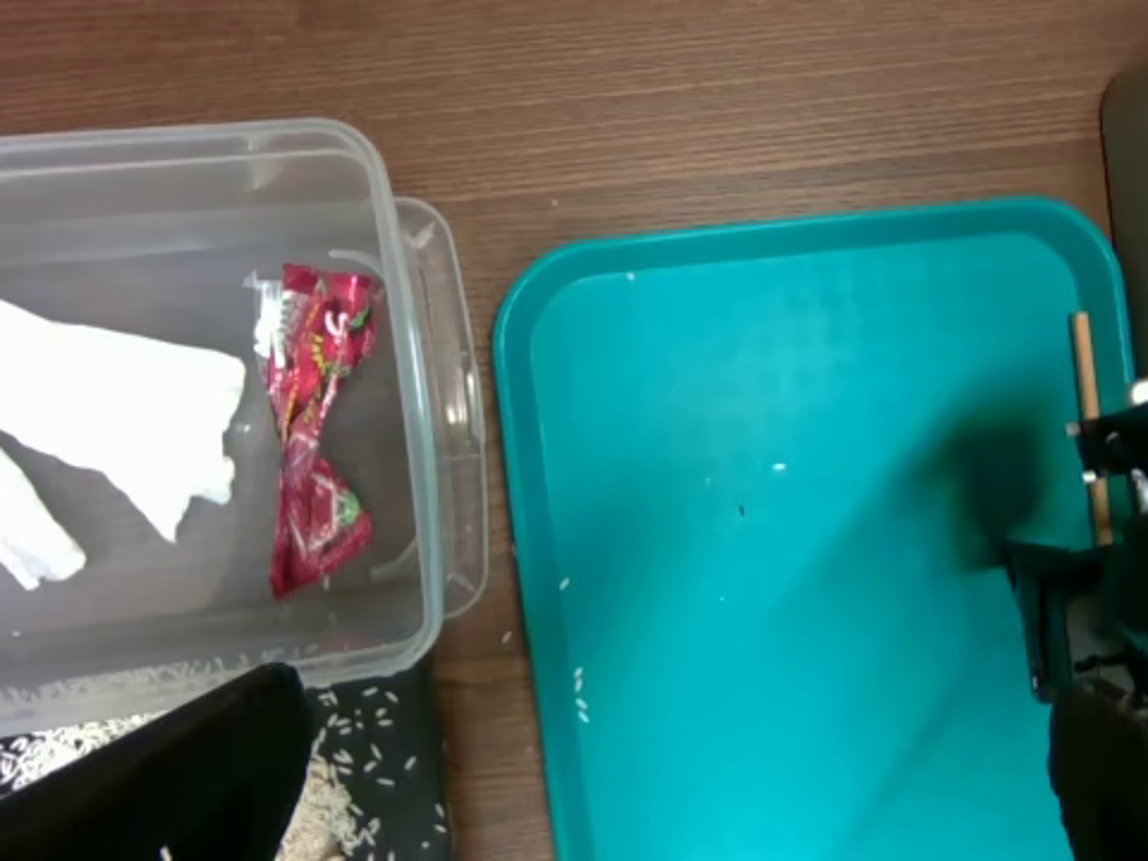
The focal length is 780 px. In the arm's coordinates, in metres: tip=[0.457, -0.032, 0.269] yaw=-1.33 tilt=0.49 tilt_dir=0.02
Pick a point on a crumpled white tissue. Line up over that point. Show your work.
Crumpled white tissue: at (60, 443)
Spot straight below the gripper: (612, 515)
Gap right in the image ~ -0.221 m
Gap up in the image ~ 0.030 m
Image right, in the arm's axes = (cos(yaw), sin(yaw)) = (cos(-1.33), sin(-1.33)) = (0.238, -0.971)
Image up, in the arm's axes = (-sin(yaw), cos(yaw)) = (0.971, 0.238)
Move = gap right * image right + gap up * image up = -0.221 * (0.238, -0.971) + 0.030 * (0.971, 0.238) = (-0.023, 0.222) m
New position = tip + move = (0.457, -0.032) + (-0.023, 0.222) = (0.434, 0.190) m
Distance to move = sqrt((-0.023)**2 + 0.222**2) = 0.223 m
Lined up before moving (within 0.02 m)? 0.223 >= 0.02, so no
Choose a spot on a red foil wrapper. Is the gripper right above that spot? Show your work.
Red foil wrapper: at (319, 513)
Spot straight below the gripper: (612, 515)
Gap right in the image ~ -0.123 m
Gap up in the image ~ 0.002 m
Image right, in the arm's axes = (cos(yaw), sin(yaw)) = (cos(-1.33), sin(-1.33)) = (0.238, -0.971)
Image up, in the arm's axes = (-sin(yaw), cos(yaw)) = (0.971, 0.238)
Move = gap right * image right + gap up * image up = -0.123 * (0.238, -0.971) + 0.002 * (0.971, 0.238) = (-0.027, 0.120) m
New position = tip + move = (0.457, -0.032) + (-0.027, 0.120) = (0.430, 0.088) m
Distance to move = sqrt((-0.027)**2 + 0.120**2) = 0.123 m
Lined up (within 0.02 m)? 0.123 >= 0.02, so no
